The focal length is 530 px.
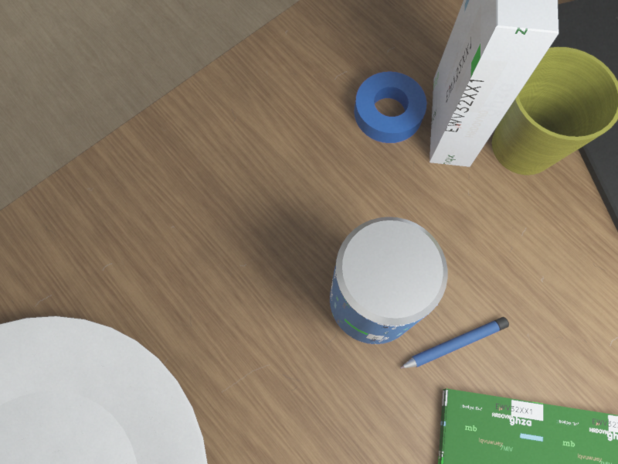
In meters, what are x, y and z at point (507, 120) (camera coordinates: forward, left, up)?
(0.440, -0.164, 0.093)

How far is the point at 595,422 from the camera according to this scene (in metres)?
0.409

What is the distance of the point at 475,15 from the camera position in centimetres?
37.4

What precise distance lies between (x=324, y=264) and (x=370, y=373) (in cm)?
9.9

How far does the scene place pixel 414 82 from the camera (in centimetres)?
49.8

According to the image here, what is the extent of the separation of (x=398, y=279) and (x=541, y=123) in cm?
25.9

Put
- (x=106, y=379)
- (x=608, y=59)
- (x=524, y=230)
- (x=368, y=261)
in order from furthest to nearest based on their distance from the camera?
1. (x=608, y=59)
2. (x=524, y=230)
3. (x=106, y=379)
4. (x=368, y=261)

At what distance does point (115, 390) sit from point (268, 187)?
0.212 metres

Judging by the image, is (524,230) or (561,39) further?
(561,39)

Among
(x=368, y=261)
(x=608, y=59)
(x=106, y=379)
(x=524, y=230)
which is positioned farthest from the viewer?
(x=608, y=59)

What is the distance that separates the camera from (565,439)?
40.6cm

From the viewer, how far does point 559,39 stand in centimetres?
52.2

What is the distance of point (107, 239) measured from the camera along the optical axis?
46.8 centimetres

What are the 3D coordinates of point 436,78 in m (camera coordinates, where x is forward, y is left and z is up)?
(0.508, -0.122, 0.147)

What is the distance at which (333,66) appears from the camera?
526mm

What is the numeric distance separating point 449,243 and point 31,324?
1.162ft

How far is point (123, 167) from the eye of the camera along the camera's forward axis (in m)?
0.490

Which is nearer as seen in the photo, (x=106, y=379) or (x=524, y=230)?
(x=106, y=379)

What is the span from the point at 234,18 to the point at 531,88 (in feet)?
3.450

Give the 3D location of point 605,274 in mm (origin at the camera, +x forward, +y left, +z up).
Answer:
(459, -257, -36)

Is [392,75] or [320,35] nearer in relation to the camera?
[392,75]

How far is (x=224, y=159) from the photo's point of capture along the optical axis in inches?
19.42

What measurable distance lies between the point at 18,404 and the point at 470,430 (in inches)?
13.99
